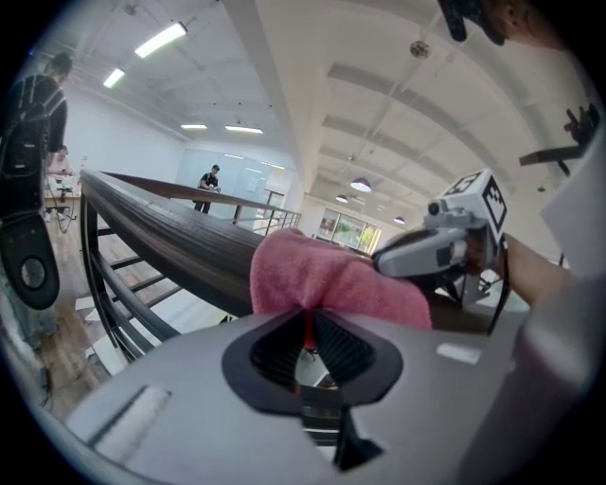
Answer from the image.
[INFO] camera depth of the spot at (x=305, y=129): 7.1 feet.
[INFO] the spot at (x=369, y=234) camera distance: 20.8 feet.
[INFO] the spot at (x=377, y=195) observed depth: 19.7 feet.
